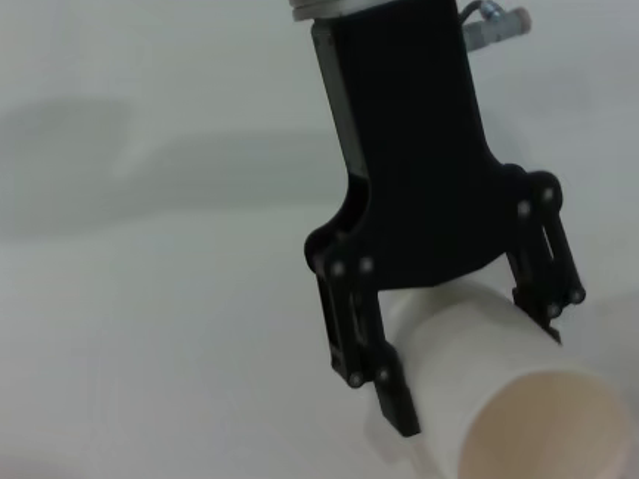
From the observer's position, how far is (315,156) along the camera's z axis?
0.503 meters

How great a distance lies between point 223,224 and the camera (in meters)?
0.463

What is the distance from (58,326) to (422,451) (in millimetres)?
177

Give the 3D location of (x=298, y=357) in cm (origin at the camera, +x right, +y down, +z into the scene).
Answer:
(-0.9, 5.3, 40.1)

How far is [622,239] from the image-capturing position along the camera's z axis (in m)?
0.452

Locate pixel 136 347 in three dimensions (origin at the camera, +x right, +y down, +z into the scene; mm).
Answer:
(-84, 49, 407)

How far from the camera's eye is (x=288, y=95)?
0.545m

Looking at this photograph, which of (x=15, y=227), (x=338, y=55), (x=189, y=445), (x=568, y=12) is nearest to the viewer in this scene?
(x=338, y=55)

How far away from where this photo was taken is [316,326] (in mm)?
414

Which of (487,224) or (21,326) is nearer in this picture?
(487,224)

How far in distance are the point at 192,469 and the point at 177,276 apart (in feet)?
0.354

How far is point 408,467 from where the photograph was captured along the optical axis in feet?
1.187

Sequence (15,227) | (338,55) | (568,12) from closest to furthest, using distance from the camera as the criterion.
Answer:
1. (338,55)
2. (15,227)
3. (568,12)

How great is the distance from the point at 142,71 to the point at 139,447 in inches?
11.06

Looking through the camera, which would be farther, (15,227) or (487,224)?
(15,227)

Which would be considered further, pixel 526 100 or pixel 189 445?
pixel 526 100

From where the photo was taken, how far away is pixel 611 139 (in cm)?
50.9

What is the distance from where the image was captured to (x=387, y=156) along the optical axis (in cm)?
28.5

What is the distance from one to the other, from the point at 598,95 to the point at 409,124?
0.292m

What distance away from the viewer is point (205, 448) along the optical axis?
0.369 metres

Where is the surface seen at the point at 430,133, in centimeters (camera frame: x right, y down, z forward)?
(3.5, -3.4, 28.6)

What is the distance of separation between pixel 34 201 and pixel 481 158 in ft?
0.914

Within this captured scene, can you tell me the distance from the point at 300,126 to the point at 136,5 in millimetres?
187
